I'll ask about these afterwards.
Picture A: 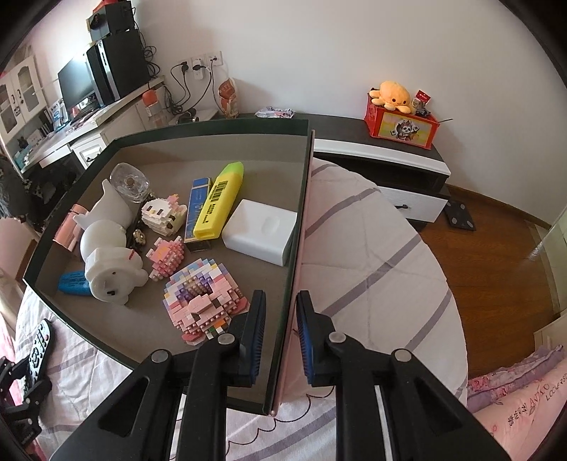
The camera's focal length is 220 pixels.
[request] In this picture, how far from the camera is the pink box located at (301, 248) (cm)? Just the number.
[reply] 11.8
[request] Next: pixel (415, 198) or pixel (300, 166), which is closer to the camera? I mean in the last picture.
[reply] pixel (300, 166)
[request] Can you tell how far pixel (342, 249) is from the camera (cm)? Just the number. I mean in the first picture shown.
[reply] 17.1
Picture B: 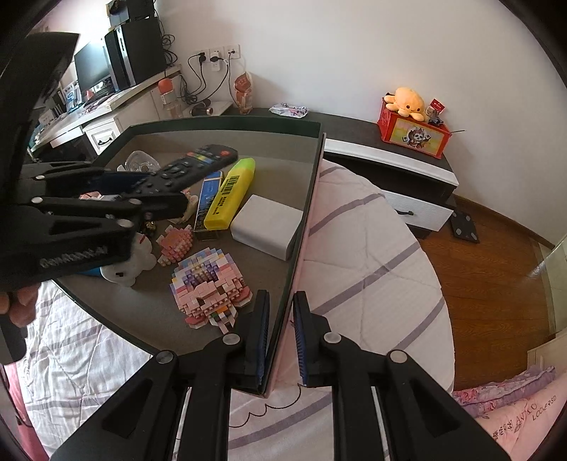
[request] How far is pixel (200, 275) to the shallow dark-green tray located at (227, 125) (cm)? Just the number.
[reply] 17.9
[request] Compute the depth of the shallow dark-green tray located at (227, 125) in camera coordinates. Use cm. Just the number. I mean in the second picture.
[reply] 22.4
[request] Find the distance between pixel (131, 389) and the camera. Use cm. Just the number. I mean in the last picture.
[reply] 4.5
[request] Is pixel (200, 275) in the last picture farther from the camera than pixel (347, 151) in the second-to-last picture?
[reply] Nope
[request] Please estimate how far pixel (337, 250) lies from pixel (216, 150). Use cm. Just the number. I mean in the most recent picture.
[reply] 13.4
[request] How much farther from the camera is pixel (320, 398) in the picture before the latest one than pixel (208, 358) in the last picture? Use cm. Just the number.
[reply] 4.7
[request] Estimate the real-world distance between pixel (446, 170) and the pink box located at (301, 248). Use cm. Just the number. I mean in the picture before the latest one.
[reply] 102.4
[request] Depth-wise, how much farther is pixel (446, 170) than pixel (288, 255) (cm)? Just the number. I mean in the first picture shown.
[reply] 57.6
